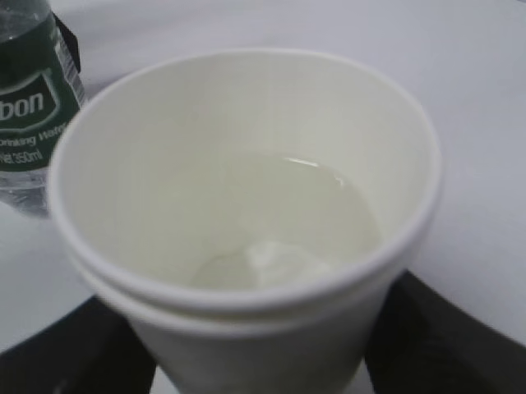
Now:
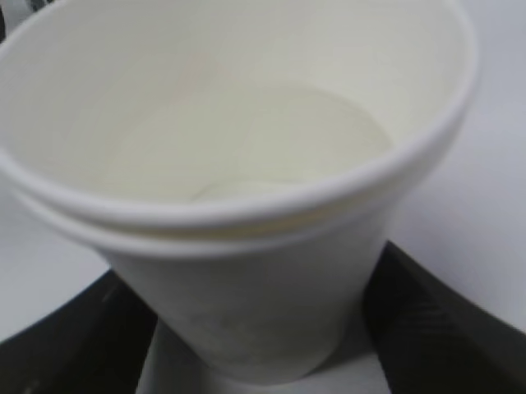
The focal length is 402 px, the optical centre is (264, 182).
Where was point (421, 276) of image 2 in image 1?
on the gripper
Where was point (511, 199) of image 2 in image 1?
[454, 283]
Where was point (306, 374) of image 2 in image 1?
out of view
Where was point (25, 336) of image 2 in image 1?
on the gripper
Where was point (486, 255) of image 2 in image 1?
hidden
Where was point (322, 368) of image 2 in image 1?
out of view
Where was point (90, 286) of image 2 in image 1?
on the gripper
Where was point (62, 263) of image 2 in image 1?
hidden
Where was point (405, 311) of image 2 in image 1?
on the gripper
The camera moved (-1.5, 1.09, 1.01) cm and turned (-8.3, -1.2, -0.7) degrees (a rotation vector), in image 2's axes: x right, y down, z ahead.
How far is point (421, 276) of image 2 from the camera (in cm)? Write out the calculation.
In image 1: it moves with the camera, so can't triangulate
Depth ~ 9.5 cm
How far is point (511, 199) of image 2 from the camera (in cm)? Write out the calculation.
In image 1: (454, 283)
Lens distortion: small
Corrected for the turn = (454, 283) rotated by (8.3, 1.2, 0.7) degrees = (458, 226)
Disparity in x = 458 - 511 = -53 px
Pixels from centre = 458 - 264 = 194 px
Depth = (focal length * move right - pixels from centre * move ahead) / disparity = (402 * (-1.5) - 194 * 1.01) / (-53) = (-603 - 195.94) / (-53) = -798.94 / (-53) = 15.1 cm
